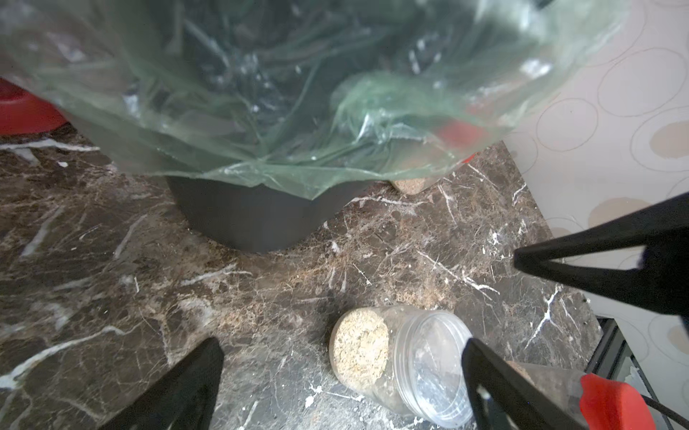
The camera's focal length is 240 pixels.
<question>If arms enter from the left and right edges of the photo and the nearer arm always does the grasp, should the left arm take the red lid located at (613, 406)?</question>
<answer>no</answer>
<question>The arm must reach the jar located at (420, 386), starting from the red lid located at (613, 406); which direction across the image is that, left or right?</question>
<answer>left</answer>
